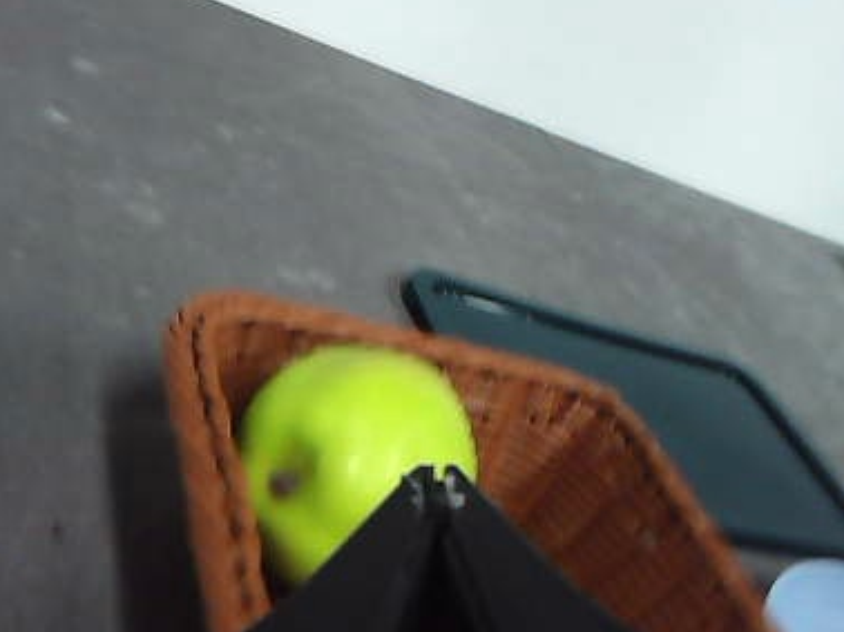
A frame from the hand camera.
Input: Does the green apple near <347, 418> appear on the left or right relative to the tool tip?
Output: left
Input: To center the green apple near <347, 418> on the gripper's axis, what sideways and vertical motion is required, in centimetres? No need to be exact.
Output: 3 centimetres to the left and 6 centimetres down
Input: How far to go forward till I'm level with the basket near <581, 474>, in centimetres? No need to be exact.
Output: 24 centimetres
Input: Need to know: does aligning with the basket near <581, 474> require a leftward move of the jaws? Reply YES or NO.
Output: NO
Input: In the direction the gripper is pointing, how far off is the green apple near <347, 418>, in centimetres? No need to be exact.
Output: 14 centimetres
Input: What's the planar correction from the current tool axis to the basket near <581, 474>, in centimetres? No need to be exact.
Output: 6 centimetres to the right and 13 centimetres down
